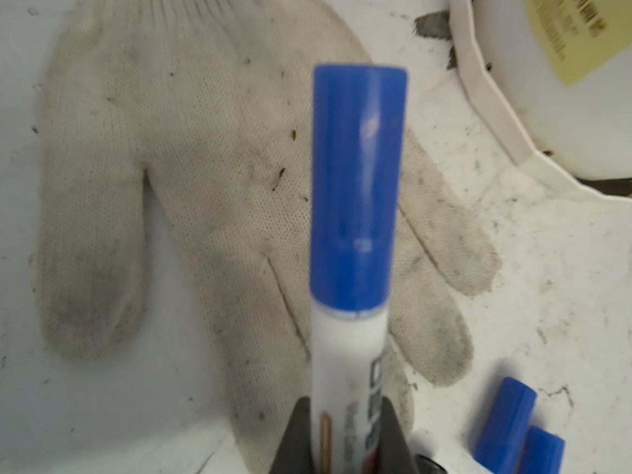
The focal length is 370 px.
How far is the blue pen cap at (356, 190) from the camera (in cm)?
5.1
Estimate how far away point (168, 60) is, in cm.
13.5
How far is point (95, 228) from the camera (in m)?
0.123
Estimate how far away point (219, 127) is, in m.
0.136
